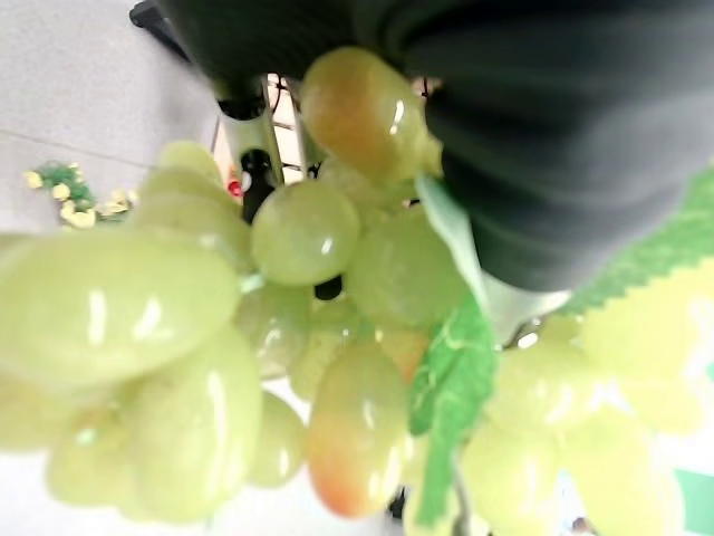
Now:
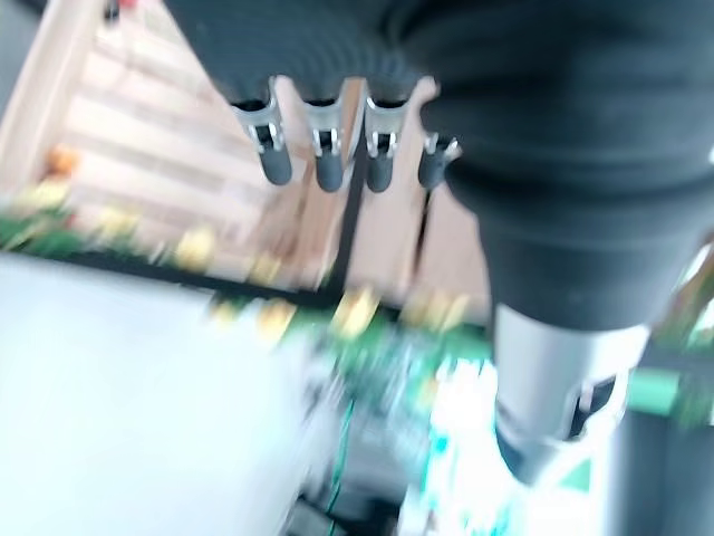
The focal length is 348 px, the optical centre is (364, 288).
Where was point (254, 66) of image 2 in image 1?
on the gripper
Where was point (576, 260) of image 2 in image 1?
on the gripper
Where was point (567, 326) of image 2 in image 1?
on the gripper
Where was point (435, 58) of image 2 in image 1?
on the gripper
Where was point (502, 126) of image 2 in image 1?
on the gripper
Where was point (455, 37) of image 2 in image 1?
on the gripper
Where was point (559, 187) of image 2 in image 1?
on the gripper
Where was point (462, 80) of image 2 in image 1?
on the gripper
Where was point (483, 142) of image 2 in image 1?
on the gripper
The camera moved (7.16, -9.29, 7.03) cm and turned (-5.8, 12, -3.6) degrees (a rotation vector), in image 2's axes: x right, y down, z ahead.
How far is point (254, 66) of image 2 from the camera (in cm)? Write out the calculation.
Match in image 1: it moves with the camera, so can't triangulate
Depth ≈ 9.5 cm
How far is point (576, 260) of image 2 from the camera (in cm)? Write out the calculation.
Match in image 1: it moves with the camera, so can't triangulate
Depth ≈ 7.4 cm
